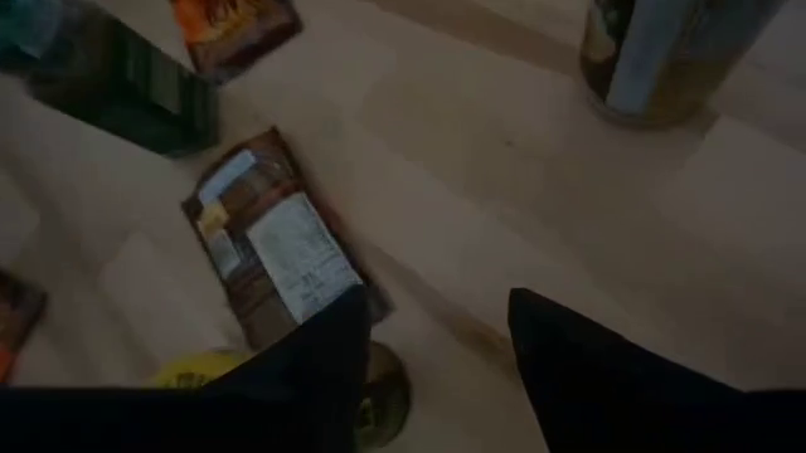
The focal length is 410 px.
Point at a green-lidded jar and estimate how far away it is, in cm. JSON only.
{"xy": [96, 71], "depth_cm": 18.2}
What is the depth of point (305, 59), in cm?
25.6
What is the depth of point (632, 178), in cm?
18.2
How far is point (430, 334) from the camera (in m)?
0.194
